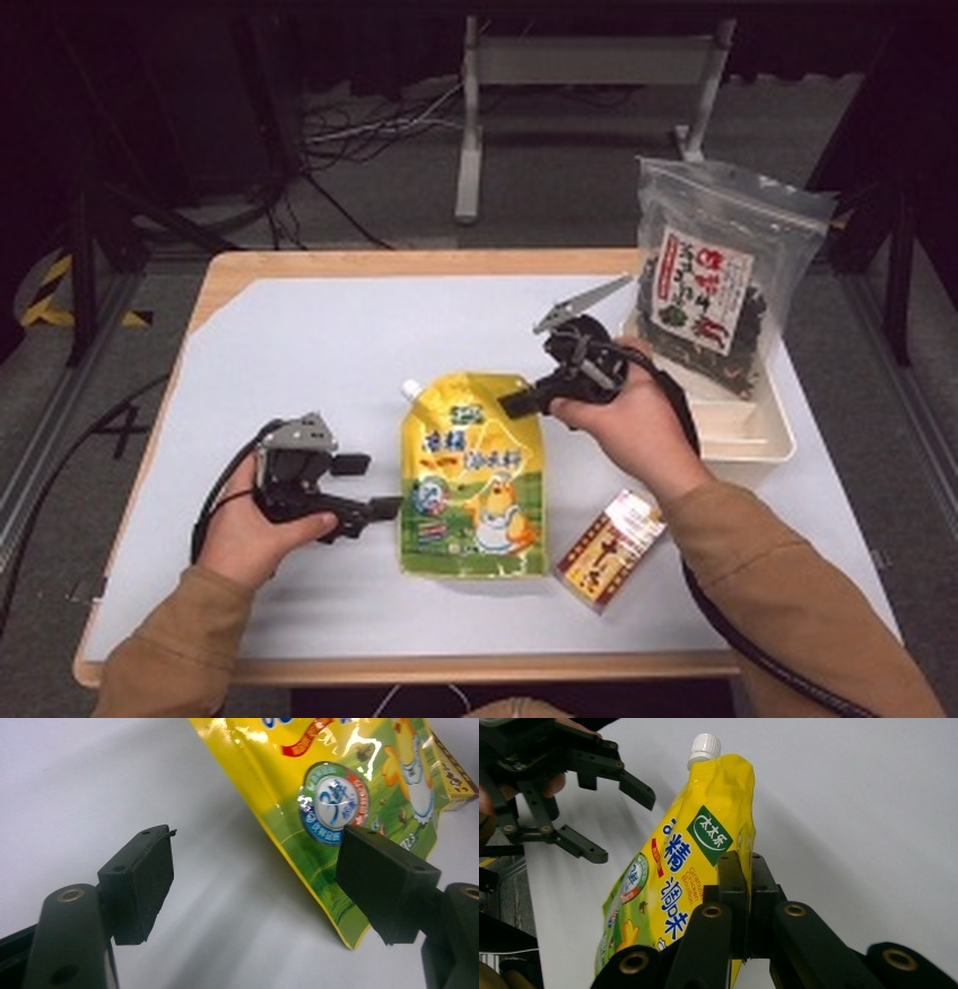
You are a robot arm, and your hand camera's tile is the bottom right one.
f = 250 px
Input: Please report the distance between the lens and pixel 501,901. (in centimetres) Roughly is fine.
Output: Its depth is about 123 cm.
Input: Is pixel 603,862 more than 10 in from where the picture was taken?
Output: Nope.
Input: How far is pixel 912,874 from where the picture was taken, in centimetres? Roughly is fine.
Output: About 19 cm.
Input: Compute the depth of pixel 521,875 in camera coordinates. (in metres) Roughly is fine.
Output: About 1.27 m.
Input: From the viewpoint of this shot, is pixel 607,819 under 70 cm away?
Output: Yep.
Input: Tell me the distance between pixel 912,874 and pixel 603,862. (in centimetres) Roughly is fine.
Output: approx 25 cm
